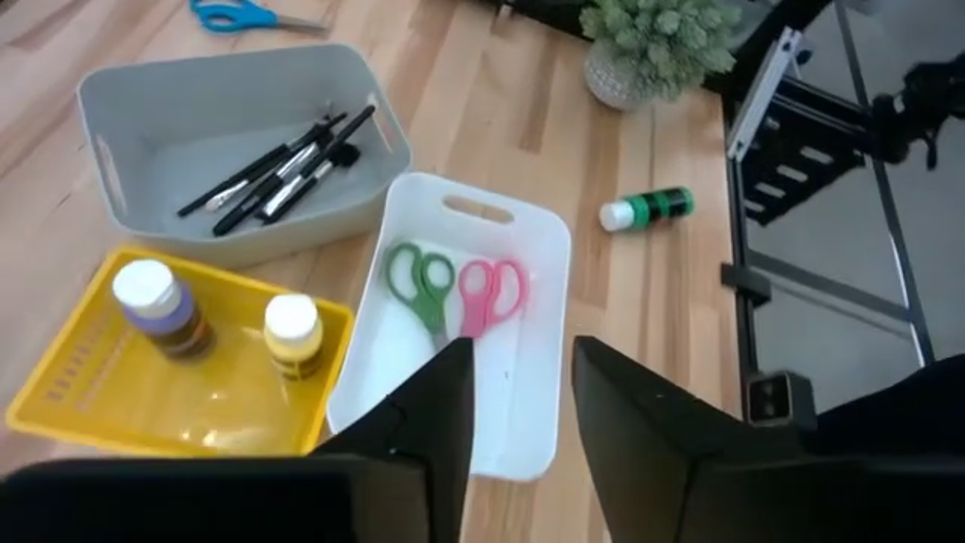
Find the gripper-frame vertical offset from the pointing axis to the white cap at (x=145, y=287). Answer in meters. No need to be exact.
It's 0.04 meters down.
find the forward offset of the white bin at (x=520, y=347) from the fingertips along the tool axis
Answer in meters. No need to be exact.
Around 0.26 meters to go.
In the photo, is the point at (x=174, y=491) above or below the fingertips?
In the photo, the point at (x=174, y=491) is below the fingertips.
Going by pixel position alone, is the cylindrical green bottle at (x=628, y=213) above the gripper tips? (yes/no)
Yes.
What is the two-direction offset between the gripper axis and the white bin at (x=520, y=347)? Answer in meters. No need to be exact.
Move 0.02 meters to the right and 0.14 meters down.
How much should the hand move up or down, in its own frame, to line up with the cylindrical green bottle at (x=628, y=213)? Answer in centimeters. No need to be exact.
Shift 5 centimeters down.
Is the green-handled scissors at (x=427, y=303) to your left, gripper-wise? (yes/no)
yes
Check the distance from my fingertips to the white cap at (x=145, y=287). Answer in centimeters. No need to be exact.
About 24 centimeters.
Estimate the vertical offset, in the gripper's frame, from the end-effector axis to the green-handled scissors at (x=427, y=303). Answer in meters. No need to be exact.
Shift 0.10 meters down.
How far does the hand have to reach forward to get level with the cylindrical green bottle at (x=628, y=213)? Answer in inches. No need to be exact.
Estimated 14 inches.
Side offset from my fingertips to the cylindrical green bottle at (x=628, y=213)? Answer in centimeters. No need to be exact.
About 13 centimeters to the right, I think.
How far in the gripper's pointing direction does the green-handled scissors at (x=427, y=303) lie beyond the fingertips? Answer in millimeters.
266 millimeters.
